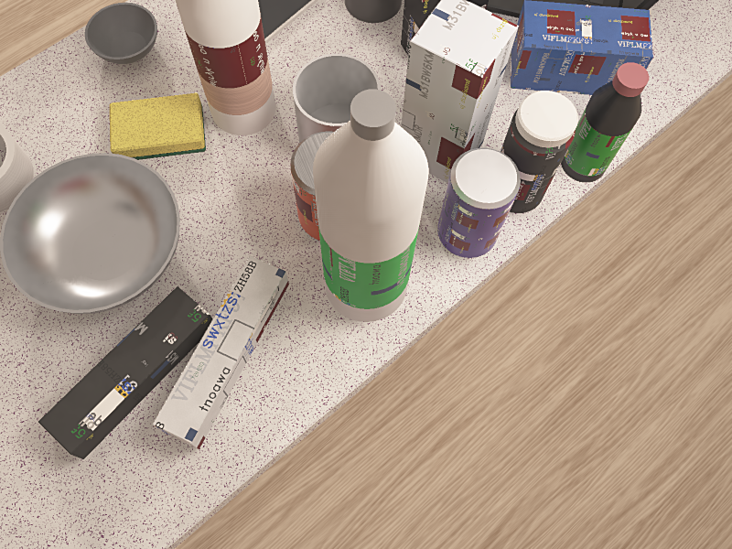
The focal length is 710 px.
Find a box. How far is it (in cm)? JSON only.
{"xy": [222, 353], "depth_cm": 68.1}
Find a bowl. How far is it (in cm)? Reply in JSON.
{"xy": [90, 233], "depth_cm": 76.5}
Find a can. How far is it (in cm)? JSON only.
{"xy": [477, 201], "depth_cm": 65.4}
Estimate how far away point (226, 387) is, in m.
0.684
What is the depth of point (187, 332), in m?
0.692
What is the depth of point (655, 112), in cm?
84.1
